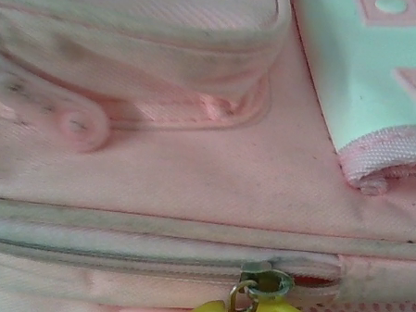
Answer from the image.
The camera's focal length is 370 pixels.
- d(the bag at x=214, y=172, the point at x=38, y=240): 4.8 centimetres.
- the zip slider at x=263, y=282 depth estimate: 8.9 centimetres.
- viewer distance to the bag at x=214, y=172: 10.1 centimetres.
